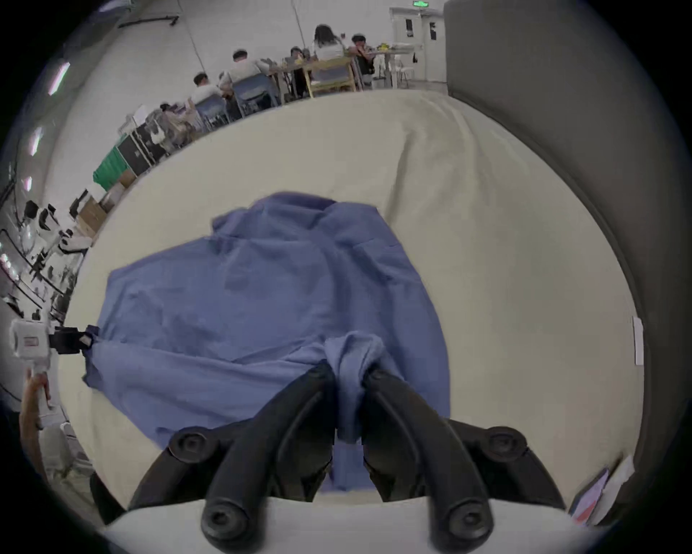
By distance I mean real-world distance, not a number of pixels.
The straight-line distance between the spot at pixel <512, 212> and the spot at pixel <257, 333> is 35 centimeters.
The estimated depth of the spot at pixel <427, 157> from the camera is 29 centimeters.
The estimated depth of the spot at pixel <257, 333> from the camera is 20 centimeters.
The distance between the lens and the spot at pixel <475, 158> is 28 centimeters.
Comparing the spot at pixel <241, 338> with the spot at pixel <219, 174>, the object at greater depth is the spot at pixel <219, 174>.
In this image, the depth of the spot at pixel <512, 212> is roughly 21 centimeters.
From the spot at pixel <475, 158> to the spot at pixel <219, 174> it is 55 centimeters.
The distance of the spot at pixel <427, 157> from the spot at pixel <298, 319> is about 32 centimeters.
